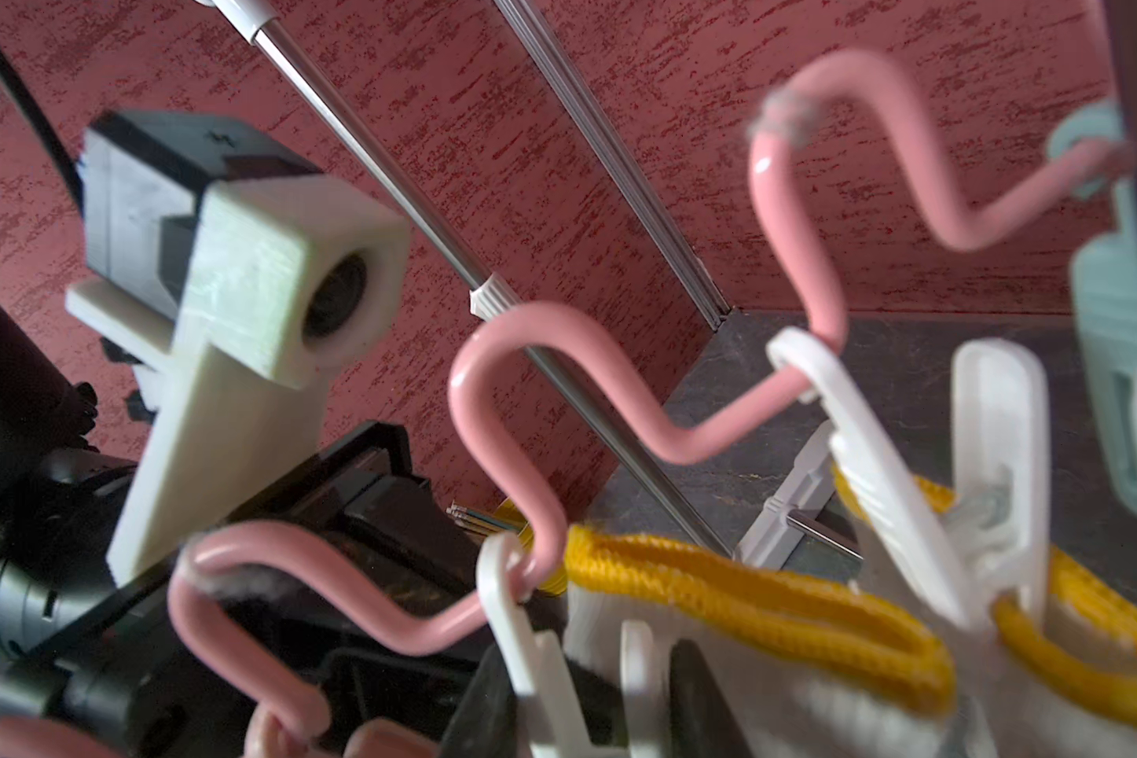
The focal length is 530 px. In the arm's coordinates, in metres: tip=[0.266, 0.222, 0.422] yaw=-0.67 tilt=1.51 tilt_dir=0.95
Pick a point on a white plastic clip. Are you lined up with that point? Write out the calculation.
White plastic clip: at (533, 674)
Going straight down, the gripper lands at: (599, 677)
Error right in the picture: about 0.000 m
Error up in the picture: about -0.009 m
Picture right, in the arm's axes = (cos(yaw), sin(yaw)) = (cos(-0.67), sin(-0.67)) = (0.784, -0.621)
Picture up, in the arm's axes = (-sin(yaw), cos(yaw)) = (0.621, 0.784)
Move = error right * picture right + error up * picture up = 0.000 * (0.784, -0.621) + (-0.009) * (0.621, 0.784) = (-0.006, -0.007) m
Goal = tip + move = (0.266, 0.222) + (-0.006, -0.007) = (0.260, 0.215) m
Length of the move = sqrt((-0.006)^2 + (-0.007)^2) = 0.009 m
Lined up (within 0.02 m)? 0.009 < 0.02, so yes
